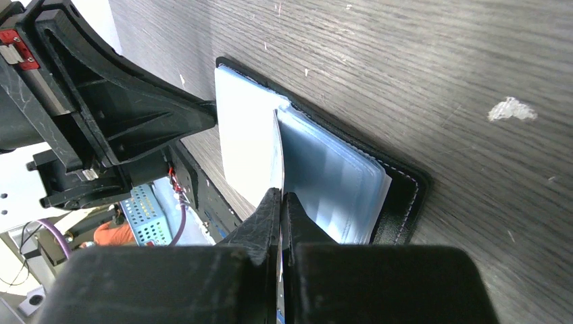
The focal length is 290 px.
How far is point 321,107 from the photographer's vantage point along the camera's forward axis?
0.136 meters

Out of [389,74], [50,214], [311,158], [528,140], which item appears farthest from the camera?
[50,214]

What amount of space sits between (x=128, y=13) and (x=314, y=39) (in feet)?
1.266

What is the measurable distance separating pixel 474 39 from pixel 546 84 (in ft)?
0.067

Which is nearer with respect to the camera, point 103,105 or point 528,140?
point 528,140

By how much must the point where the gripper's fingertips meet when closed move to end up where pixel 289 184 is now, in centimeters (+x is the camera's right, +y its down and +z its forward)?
(0.4, -0.5, 1.3)

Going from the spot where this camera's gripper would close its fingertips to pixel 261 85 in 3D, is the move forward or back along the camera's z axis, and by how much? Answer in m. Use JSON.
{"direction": "forward", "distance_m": 0.019}

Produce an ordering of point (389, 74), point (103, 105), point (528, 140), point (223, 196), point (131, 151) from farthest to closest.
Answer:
point (223, 196) > point (131, 151) > point (103, 105) > point (389, 74) > point (528, 140)

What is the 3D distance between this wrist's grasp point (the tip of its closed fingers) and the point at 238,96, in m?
0.073

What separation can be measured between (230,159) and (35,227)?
2.343 ft

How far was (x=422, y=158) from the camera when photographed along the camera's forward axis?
102mm

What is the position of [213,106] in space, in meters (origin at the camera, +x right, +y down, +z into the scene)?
(-0.061, -0.046, 0.236)

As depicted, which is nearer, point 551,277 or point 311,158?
point 551,277

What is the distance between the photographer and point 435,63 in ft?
0.287

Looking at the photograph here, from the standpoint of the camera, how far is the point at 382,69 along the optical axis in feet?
0.340

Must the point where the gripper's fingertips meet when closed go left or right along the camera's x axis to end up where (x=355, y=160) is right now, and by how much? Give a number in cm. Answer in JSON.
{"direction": "right", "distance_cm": 3.1}

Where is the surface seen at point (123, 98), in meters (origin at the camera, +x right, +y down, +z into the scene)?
(-0.110, -0.043, 0.194)

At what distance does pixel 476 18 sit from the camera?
7.5cm

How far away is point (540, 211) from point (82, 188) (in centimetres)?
41.1

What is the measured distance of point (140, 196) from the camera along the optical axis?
802 mm

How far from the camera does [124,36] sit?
0.464 meters

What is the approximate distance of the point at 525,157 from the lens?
77 mm

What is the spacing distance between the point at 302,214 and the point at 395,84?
0.057m

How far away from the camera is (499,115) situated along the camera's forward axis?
0.258 ft

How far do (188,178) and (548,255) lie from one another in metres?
0.354

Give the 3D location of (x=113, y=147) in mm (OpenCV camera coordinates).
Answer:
(-123, -11, 204)

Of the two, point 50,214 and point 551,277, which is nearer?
point 551,277
